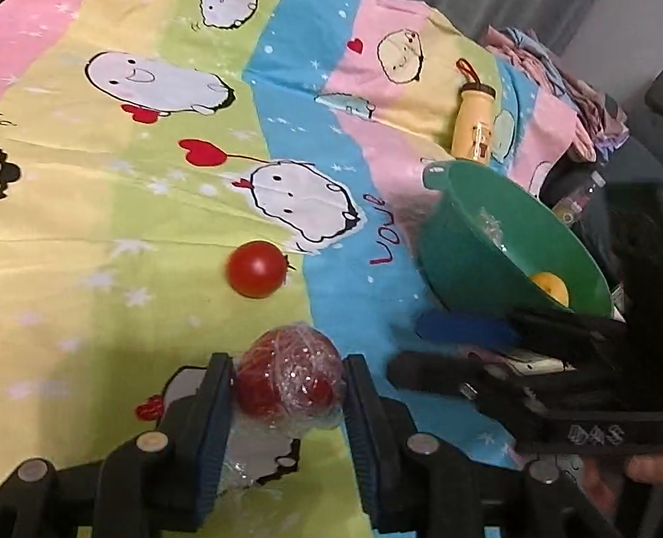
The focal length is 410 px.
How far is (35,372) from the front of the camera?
0.440 feet

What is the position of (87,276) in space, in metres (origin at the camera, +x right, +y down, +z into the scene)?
(-0.123, 0.004, 0.180)

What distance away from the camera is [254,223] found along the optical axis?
277mm

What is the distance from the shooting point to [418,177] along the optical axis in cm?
47.7

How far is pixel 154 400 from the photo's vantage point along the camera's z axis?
0.157 metres

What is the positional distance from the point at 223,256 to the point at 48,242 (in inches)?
4.15

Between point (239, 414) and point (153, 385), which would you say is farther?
point (153, 385)

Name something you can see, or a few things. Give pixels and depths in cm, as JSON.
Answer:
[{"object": "small yellow bottle", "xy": [474, 122], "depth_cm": 62.0}, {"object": "green basin", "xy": [471, 254], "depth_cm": 28.0}]

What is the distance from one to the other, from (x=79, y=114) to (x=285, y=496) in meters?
0.309

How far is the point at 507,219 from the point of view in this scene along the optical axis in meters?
0.424

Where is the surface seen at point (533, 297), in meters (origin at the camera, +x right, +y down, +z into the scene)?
(0.139, 0.019, 0.254)

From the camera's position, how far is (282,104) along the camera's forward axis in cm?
47.5

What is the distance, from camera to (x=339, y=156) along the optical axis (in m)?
0.424

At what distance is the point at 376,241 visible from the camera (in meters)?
0.336

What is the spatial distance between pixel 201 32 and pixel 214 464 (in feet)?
1.740

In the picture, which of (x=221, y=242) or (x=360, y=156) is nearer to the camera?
(x=221, y=242)

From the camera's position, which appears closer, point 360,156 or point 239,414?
point 239,414

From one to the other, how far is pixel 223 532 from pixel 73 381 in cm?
8.8
